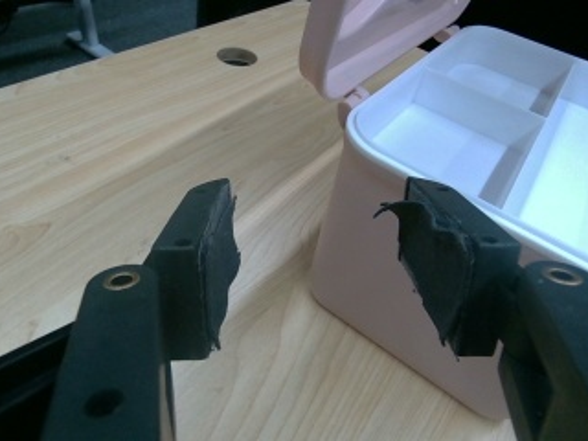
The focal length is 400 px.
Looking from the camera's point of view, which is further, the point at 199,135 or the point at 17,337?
the point at 199,135

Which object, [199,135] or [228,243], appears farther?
[199,135]

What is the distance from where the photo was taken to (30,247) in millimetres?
259

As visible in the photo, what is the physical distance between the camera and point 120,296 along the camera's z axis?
0.227 feet

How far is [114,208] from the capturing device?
11.48 inches

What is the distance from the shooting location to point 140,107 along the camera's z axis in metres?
0.385

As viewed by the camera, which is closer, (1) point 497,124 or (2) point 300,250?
(1) point 497,124

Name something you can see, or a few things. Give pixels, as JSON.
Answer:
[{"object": "white divided tray", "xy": [546, 138]}]

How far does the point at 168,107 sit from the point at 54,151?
0.372 feet

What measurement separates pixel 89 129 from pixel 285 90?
210mm

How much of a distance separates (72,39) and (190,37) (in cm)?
149.7

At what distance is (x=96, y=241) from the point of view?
0.270 m

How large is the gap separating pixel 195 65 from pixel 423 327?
0.388 metres

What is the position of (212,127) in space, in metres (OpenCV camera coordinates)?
(-0.078, -0.088, 0.379)

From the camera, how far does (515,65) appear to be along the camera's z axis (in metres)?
0.300

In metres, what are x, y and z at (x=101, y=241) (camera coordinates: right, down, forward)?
(-0.131, 0.014, 0.271)

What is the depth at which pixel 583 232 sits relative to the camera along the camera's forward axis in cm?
19.3

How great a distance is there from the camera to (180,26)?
1.959m
